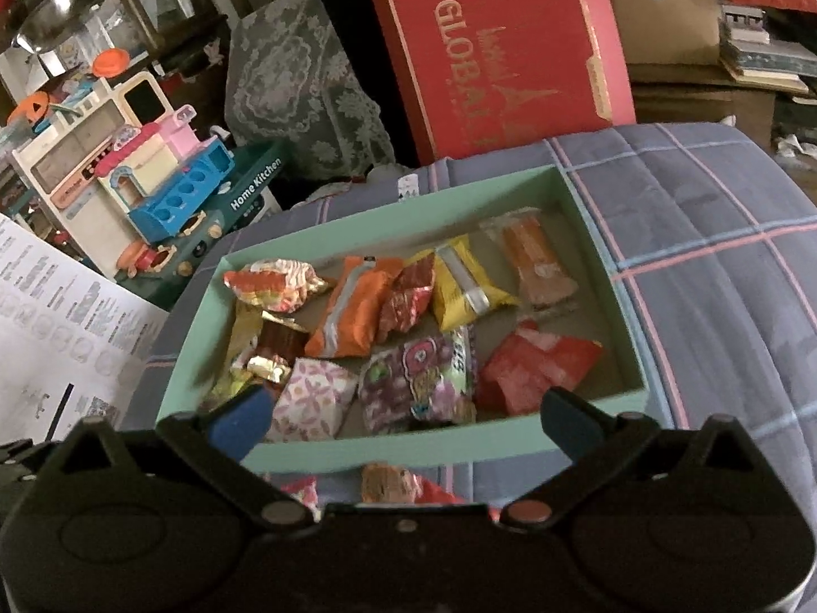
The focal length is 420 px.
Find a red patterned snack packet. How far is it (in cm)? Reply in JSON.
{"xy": [405, 306], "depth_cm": 33.9}
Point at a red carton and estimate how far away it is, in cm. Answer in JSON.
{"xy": [496, 17], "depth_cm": 48.5}
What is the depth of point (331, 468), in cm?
28.4
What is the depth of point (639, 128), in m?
0.451
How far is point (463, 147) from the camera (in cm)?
59.9
